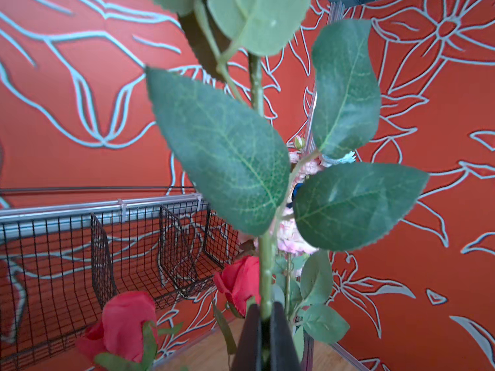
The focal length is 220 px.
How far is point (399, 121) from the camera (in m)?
0.585
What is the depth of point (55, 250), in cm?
35.7
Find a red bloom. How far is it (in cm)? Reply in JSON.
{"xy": [115, 336], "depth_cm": 17.3}
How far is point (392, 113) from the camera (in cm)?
59.4
